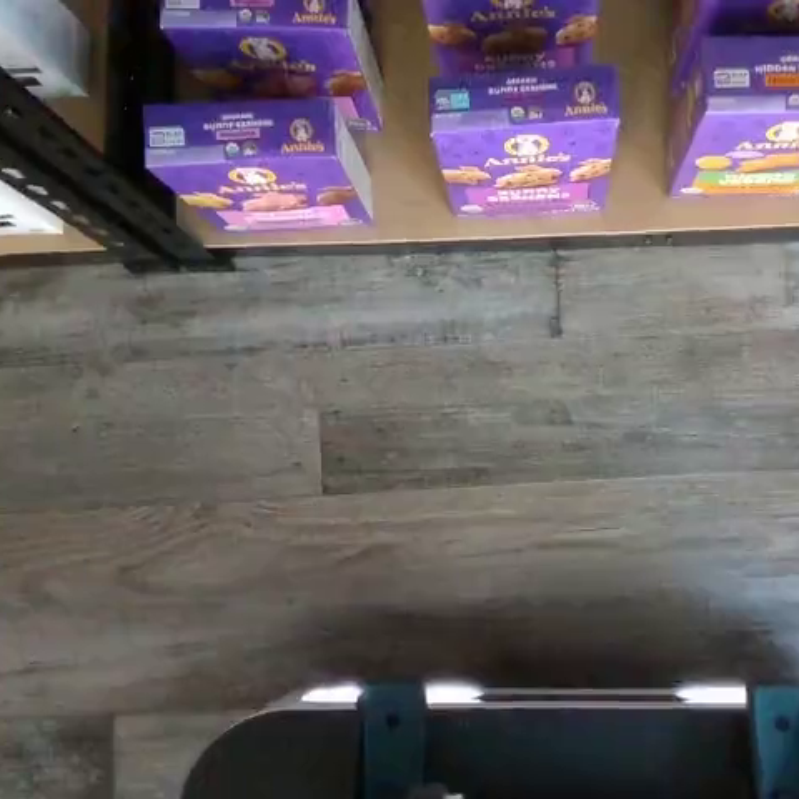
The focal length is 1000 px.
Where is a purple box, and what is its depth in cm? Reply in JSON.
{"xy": [263, 165], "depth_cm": 73.9}
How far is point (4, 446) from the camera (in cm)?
98.2
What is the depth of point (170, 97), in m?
0.940
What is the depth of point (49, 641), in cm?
95.8
